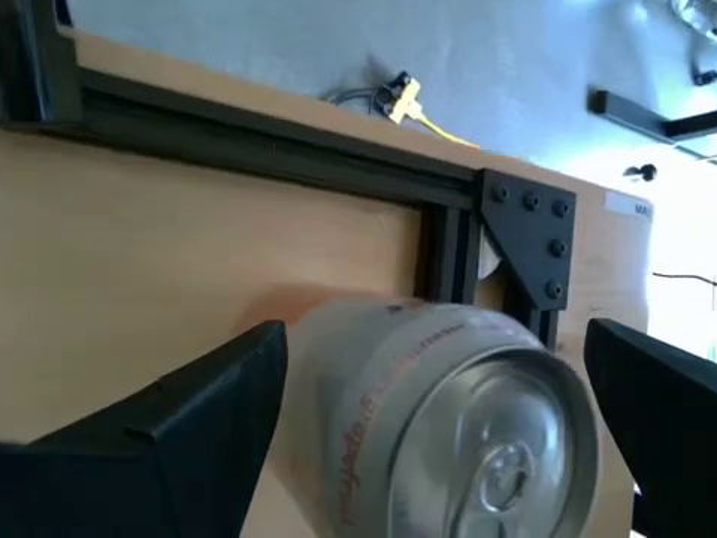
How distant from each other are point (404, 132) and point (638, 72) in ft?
5.200

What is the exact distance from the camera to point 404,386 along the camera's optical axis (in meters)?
0.108

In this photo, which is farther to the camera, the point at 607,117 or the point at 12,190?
the point at 607,117

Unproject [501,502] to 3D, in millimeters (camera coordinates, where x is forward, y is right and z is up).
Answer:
(110, 33, -54)

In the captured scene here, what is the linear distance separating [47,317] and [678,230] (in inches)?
73.06

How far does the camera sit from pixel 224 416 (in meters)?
0.079

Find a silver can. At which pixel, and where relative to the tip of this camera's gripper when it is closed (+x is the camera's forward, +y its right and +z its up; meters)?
(457, 419), offset (-0.002, 0.002, -0.014)

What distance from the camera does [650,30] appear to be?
148.5 centimetres

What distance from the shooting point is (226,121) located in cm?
19.4

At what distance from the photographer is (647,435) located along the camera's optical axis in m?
0.083

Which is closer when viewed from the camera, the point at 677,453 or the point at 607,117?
the point at 677,453

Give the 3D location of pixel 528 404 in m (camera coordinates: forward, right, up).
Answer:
(0.115, 0.041, -0.033)

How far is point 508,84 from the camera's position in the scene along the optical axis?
4.049ft

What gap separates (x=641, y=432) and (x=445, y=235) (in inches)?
6.22

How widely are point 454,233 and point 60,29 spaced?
0.172 meters

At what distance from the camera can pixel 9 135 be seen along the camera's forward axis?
0.175 metres

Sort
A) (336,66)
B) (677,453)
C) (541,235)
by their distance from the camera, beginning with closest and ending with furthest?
(677,453) < (541,235) < (336,66)

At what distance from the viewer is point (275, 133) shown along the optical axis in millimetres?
202
